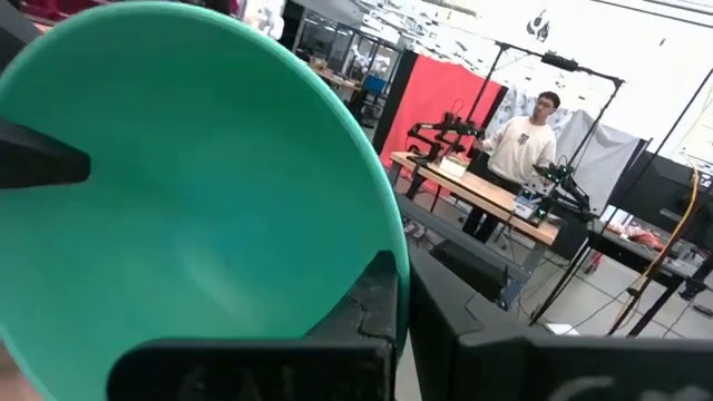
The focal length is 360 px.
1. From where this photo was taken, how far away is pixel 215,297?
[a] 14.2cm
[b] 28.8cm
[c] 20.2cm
a
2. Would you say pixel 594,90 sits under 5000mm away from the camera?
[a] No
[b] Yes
b
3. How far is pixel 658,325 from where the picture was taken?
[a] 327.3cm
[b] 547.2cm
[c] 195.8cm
a
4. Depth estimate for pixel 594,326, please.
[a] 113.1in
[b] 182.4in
a
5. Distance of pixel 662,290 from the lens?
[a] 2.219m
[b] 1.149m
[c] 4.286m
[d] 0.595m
a
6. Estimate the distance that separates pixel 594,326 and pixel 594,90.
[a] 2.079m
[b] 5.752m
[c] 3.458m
a
